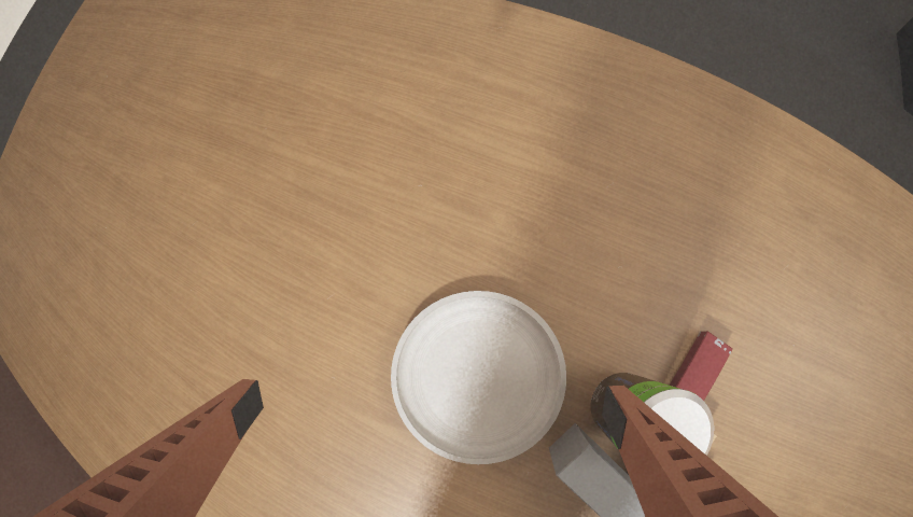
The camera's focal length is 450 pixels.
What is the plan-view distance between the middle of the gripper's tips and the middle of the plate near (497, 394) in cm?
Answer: 1.8
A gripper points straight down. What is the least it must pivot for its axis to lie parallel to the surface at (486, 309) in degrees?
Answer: 65
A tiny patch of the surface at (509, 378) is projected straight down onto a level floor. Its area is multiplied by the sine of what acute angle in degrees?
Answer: 90
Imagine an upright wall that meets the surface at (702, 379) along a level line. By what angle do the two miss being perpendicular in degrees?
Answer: 0
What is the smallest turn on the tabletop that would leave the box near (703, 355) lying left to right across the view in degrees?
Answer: 56
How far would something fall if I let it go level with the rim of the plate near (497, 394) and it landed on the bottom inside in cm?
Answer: 1.3
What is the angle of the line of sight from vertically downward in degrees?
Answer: 13
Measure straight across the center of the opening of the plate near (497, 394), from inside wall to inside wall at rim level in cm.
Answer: 13.1
